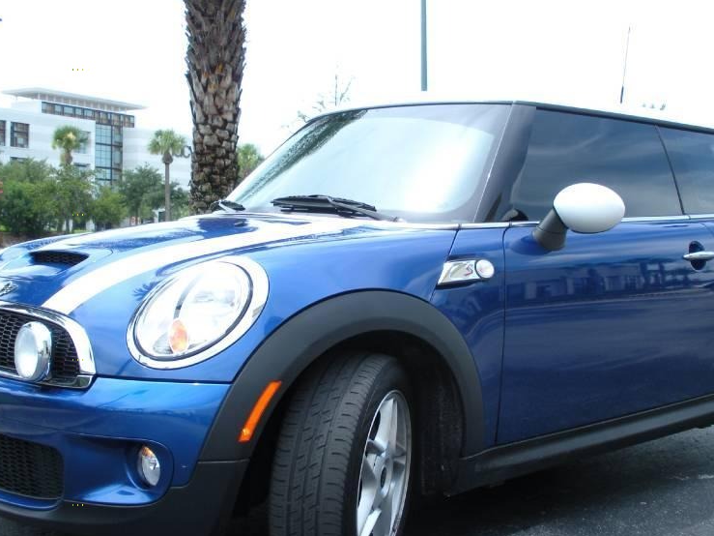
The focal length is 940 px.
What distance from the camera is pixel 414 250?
290cm

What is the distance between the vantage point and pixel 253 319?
8.15 feet

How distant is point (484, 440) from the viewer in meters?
3.04

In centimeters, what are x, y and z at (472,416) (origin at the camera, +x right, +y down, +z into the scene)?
(37, 47, 298)

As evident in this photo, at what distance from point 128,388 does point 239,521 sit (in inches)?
48.0

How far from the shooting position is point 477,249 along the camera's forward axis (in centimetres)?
305

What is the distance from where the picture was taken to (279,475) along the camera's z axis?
2.54 metres

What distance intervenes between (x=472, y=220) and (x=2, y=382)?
154 cm

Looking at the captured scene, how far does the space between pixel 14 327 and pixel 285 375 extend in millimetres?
810

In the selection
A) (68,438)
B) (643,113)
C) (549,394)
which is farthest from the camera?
(643,113)

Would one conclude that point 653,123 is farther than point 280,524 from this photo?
Yes

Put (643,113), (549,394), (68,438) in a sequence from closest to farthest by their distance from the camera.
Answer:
1. (68,438)
2. (549,394)
3. (643,113)

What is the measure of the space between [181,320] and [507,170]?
1.38m

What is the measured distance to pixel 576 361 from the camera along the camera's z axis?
3290 millimetres

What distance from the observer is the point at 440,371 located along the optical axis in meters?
2.95

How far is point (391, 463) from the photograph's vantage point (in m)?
2.88

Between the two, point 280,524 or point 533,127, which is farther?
point 533,127

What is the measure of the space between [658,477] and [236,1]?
656 cm

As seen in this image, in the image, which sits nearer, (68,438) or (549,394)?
(68,438)

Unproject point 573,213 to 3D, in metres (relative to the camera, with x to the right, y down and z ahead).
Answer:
(0.71, -0.18, 3.07)

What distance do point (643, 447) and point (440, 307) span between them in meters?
2.54

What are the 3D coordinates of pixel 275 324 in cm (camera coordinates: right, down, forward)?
(-21, 15, 250)

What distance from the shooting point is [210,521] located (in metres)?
2.45
